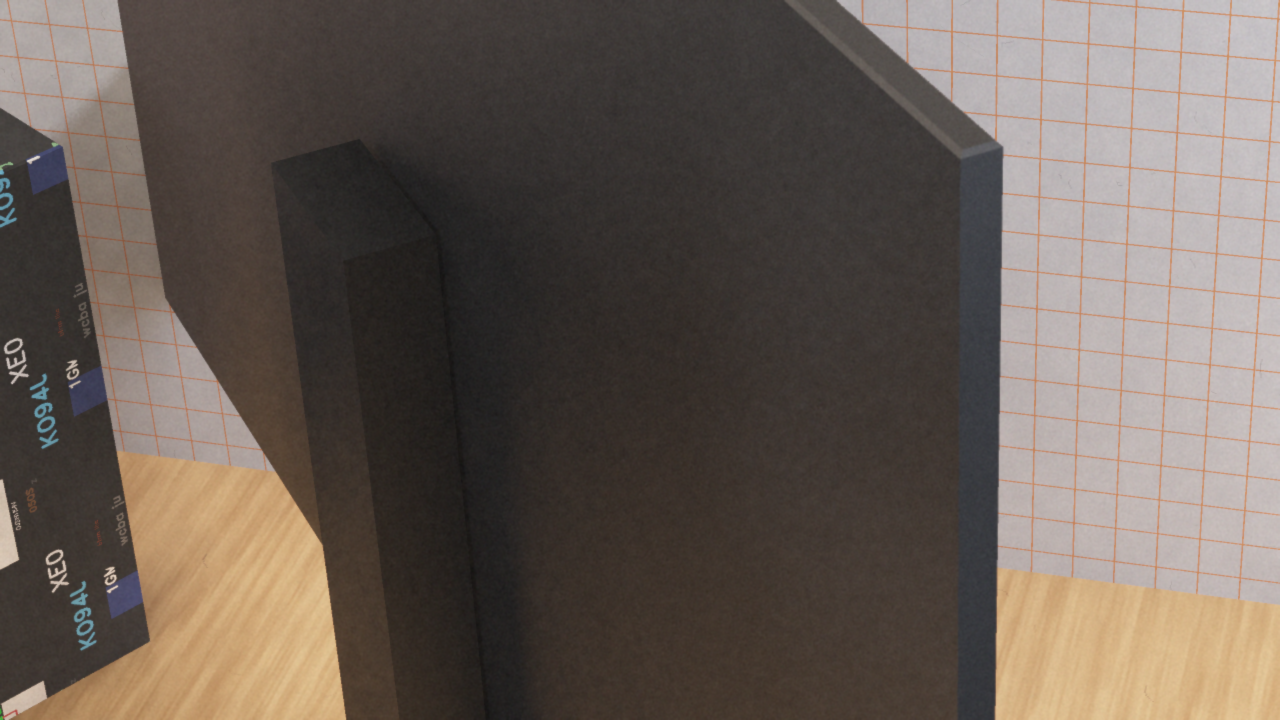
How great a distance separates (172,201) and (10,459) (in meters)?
0.114

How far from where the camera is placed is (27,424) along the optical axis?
1.049m

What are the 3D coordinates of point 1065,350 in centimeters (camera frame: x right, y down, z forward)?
(14.3, -0.3, 107.8)

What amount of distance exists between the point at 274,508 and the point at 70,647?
0.115m

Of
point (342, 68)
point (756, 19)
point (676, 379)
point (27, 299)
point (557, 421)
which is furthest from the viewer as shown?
point (27, 299)

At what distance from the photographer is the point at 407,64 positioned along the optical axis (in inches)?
31.35

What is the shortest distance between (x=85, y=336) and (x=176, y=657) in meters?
0.133

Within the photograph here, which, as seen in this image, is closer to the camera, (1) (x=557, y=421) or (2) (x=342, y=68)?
(1) (x=557, y=421)

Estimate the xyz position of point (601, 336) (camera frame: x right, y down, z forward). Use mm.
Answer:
(-9, -5, 715)

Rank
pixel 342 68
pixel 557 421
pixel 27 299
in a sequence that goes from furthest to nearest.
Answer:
pixel 27 299
pixel 342 68
pixel 557 421

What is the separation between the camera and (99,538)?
1.090 metres

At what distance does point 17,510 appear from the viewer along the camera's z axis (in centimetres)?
106.0

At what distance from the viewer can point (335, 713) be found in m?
1.090

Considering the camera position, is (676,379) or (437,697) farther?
(437,697)

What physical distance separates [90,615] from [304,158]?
31.0 cm

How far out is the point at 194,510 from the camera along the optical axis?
3.906 feet

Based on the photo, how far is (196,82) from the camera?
102.1 cm

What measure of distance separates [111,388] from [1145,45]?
0.425m

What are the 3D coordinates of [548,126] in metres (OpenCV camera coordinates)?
(-0.020, -0.052, 0.708)

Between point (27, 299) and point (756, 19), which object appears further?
point (27, 299)

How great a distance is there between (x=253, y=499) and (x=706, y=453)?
0.547 metres

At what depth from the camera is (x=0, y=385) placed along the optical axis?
1035 mm

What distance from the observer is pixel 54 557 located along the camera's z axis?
3.543ft
